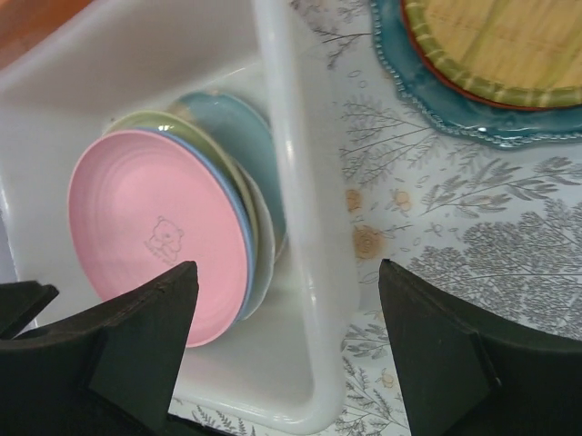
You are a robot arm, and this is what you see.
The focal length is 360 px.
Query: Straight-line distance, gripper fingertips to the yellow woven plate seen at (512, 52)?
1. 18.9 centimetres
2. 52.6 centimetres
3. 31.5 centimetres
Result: 1
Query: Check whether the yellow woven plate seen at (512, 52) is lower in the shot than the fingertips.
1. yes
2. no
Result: 2
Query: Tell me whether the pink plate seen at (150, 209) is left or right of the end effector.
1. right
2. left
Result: 2
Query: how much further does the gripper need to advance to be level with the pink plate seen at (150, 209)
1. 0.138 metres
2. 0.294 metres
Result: 1
